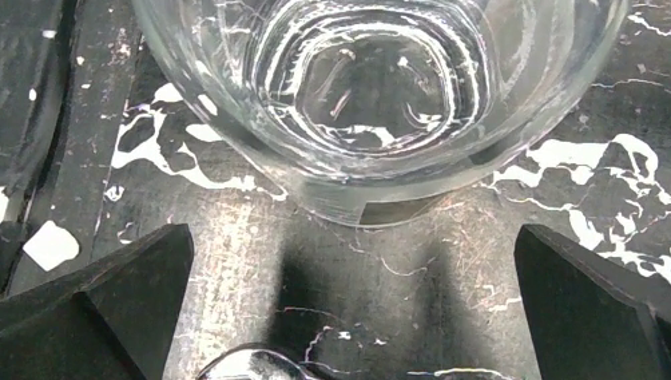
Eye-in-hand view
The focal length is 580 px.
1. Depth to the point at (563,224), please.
Around 22.4 cm.
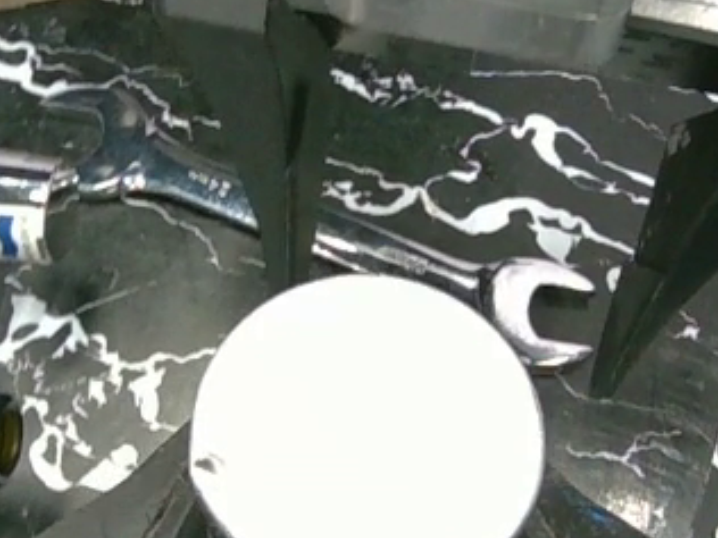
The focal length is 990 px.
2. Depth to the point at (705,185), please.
Around 21.3 cm.
